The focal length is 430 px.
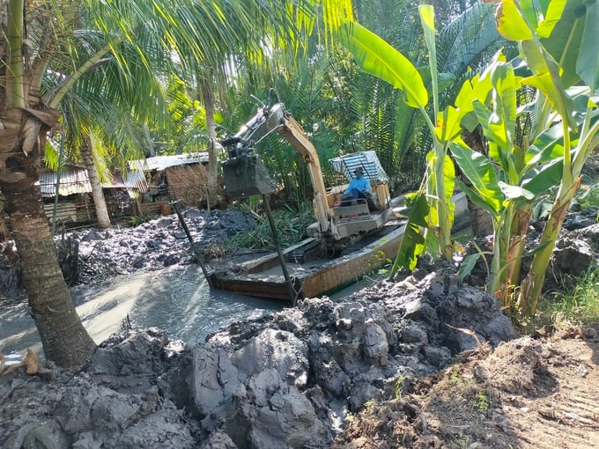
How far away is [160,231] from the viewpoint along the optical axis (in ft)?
45.5

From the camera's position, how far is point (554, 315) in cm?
386

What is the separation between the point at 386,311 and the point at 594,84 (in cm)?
231

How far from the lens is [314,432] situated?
2.47 m

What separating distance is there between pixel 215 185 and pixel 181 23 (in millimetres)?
14093

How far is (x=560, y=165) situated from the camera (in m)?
3.58

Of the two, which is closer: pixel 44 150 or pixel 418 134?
pixel 44 150

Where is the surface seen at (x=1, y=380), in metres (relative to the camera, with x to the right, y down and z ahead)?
(-1.93, 1.01, 2.77)

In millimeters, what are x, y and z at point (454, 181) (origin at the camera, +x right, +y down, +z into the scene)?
(1613, -446, 4461)

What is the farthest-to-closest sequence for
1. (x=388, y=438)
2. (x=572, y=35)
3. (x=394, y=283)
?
(x=394, y=283) > (x=572, y=35) > (x=388, y=438)

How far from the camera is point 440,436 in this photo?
91.9 inches

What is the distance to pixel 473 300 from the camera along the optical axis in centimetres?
366

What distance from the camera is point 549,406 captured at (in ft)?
8.58

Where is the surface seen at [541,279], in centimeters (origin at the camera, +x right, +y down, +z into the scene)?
(220, 50, 389)

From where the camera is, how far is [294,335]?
3430 mm

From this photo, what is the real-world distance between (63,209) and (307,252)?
1301 cm

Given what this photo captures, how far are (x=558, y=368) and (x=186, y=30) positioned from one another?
3.49 metres

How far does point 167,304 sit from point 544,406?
6909 mm

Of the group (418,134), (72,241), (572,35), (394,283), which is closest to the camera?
(572,35)

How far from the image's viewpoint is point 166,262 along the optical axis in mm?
11359

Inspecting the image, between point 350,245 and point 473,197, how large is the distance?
5320 mm

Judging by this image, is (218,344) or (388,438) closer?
(388,438)

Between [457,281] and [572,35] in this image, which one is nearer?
[572,35]
